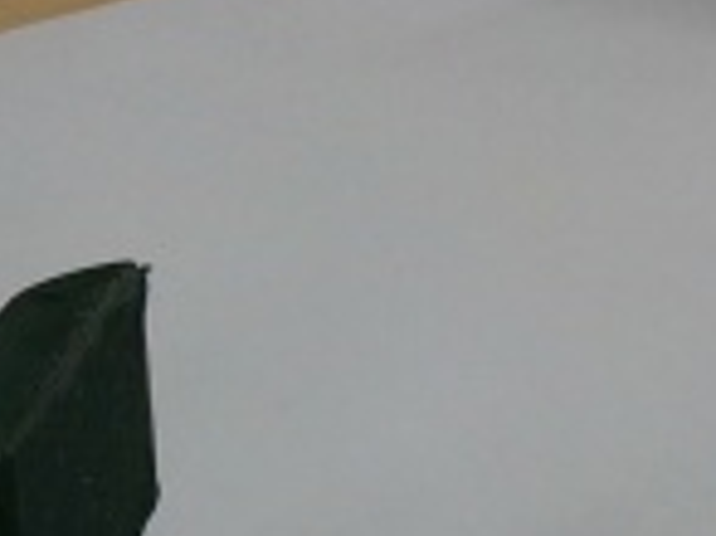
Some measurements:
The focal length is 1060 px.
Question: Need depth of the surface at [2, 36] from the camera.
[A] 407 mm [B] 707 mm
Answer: A

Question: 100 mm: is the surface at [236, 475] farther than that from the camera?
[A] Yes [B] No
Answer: A

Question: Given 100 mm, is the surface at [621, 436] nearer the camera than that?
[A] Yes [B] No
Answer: B

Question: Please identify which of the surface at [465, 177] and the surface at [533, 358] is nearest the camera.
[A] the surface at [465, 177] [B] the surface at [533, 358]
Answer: B

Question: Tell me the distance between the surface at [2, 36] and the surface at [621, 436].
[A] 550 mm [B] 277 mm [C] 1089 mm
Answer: B

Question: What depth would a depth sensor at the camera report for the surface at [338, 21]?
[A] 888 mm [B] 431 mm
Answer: B

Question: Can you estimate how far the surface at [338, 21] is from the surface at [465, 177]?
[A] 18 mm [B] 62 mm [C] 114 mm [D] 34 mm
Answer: C

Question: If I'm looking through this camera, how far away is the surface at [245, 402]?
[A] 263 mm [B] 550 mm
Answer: A

